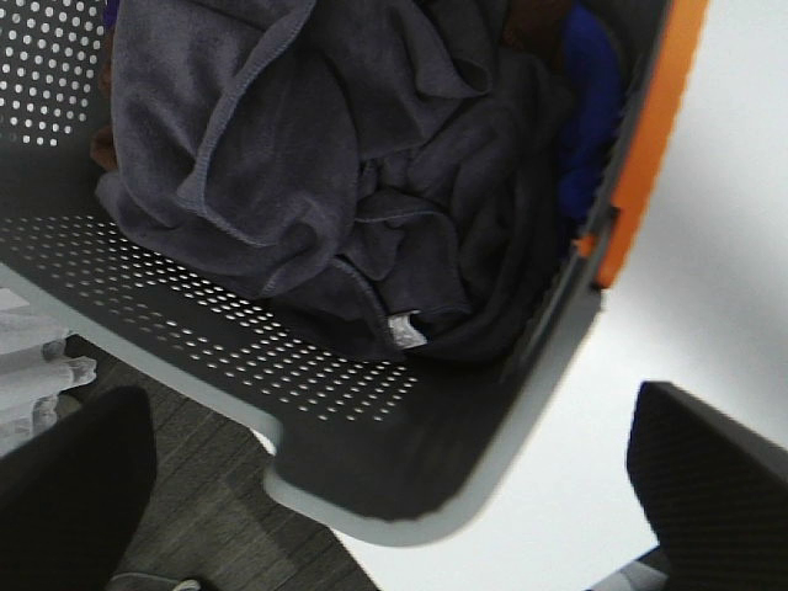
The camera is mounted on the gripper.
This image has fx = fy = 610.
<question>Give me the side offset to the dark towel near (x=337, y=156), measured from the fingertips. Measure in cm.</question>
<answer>Left by 2.5cm.</answer>
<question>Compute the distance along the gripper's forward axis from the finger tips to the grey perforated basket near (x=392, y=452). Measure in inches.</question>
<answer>4.7in.</answer>
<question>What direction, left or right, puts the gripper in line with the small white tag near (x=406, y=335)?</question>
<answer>Right.</answer>
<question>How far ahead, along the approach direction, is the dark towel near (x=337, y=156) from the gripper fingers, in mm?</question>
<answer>215mm.</answer>
